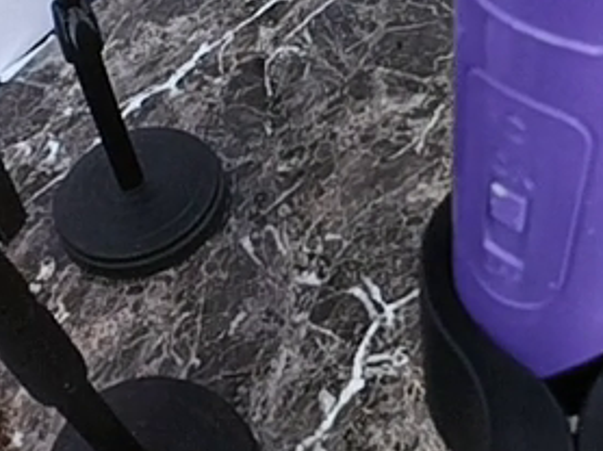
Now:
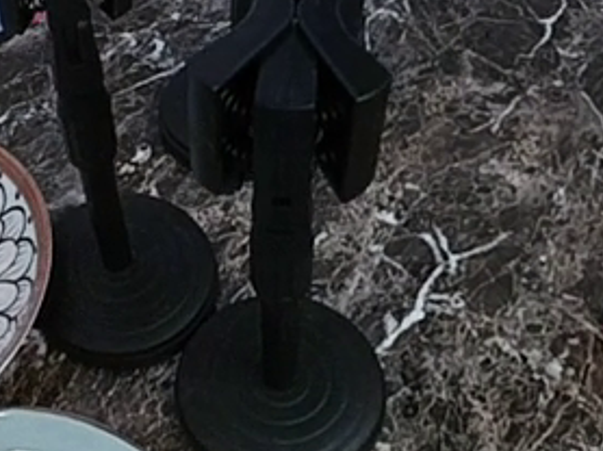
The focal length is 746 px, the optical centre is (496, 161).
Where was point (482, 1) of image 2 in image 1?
[390, 9]
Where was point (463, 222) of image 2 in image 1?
[395, 264]
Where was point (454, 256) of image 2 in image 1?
[390, 306]
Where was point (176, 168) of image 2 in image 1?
[81, 275]
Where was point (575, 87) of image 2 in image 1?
hidden
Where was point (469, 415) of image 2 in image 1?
out of view
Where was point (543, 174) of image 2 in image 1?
hidden
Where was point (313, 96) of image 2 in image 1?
moved
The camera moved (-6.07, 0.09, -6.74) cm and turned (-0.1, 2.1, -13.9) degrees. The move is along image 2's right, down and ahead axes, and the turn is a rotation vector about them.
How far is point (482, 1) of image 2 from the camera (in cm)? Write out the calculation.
Match in image 1: (390, 9)
Lens distortion: small
Without the rotation = (390, 9) rotated by (0.1, -2.1, 13.9) degrees = (402, -18)
Shift in x = 402 - 482 = -80 px
Pixels from centre = 402 - 496 = -94 px
Depth = (focal length * move right - pixels from centre * move ahead) / shift = (746 * (-6.07) - (-94) * (-6.74)) / (-80) = (-4528.22 - 633.56) / (-80) = -5161.78 / (-80) = 64.5 cm
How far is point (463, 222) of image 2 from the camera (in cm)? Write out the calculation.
Match in image 1: (395, 264)
Lens distortion: small
Without the rotation = (395, 264) rotated by (0.1, -2.1, 13.9) degrees = (345, 233)
Shift in x = 345 - 463 = -118 px
Pixels from centre = 345 - 496 = -151 px
Depth = (focal length * move right - pixels from centre * move ahead) / shift = (746 * (-6.07) - (-151) * (-6.74)) / (-118) = (-4528.22 - 1017.74) / (-118) = -5545.96 / (-118) = 47.0 cm
